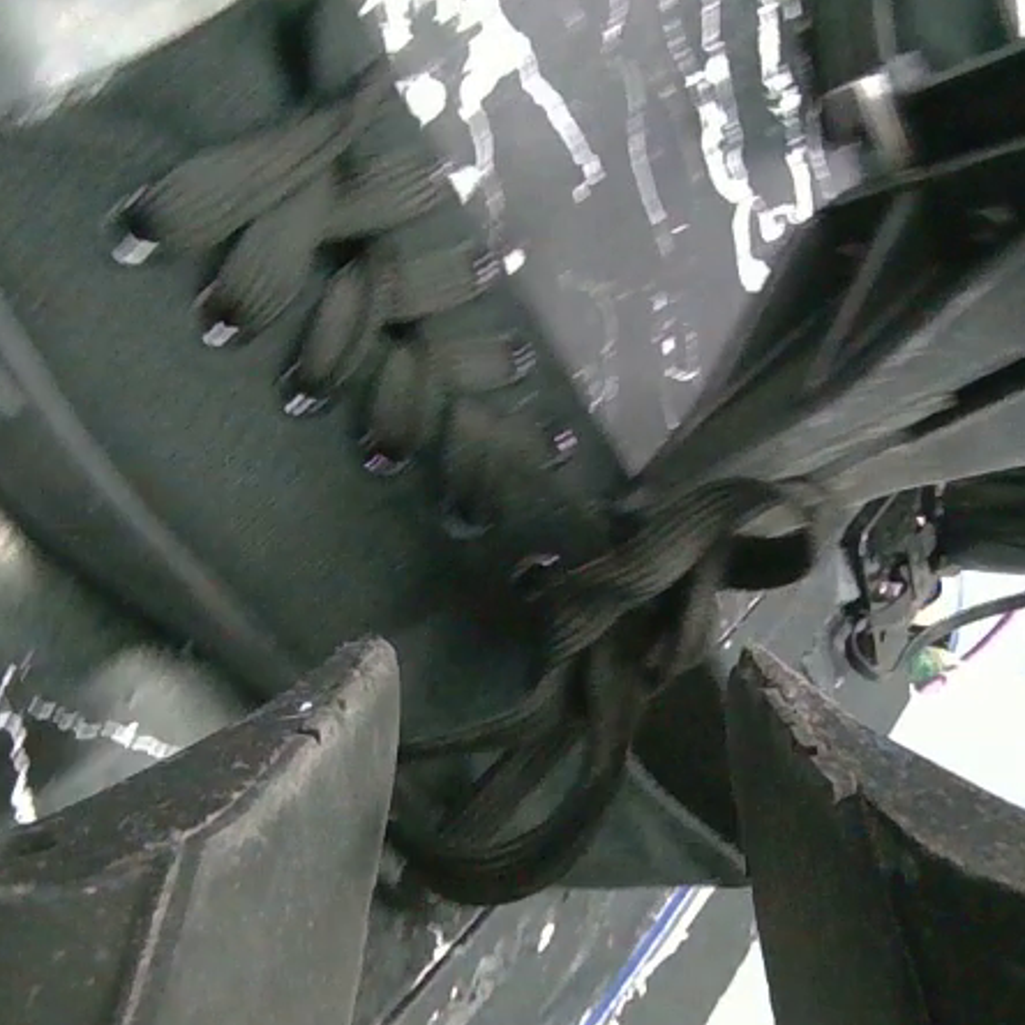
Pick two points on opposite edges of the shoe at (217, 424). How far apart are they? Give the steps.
Real size: about 8.4 cm
Edge pixels: (69, 560), (461, 203)
Apparent size = sqrt((461 - 69)^2 + (560 - 203)^2) = 530 px
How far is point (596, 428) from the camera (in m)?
0.19
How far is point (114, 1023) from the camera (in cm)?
5.8
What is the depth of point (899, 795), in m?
0.09
